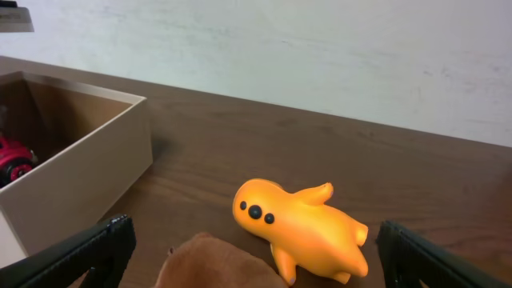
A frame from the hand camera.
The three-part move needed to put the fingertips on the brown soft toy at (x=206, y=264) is 0.035m to the left, 0.091m down and 0.066m forward.
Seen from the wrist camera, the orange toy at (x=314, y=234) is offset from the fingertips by 0.054m to the right.
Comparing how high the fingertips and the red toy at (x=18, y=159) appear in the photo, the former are lower.
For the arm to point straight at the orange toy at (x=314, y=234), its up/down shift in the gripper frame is 0.103m down.
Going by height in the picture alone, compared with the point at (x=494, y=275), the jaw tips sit higher.
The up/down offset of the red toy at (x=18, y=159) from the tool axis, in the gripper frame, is 0.070m down.
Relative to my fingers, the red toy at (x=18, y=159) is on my left.
